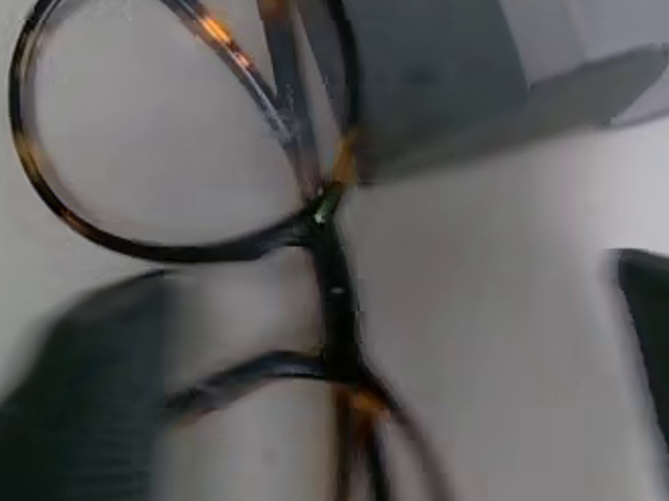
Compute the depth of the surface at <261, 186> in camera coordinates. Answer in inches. 4.7 in
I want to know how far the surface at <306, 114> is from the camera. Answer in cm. 12.3 cm
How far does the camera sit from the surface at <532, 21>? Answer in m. 0.099 m
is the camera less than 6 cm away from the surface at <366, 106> no
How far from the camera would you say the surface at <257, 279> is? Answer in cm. 11.5 cm
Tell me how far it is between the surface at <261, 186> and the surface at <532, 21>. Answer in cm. 4.5 cm
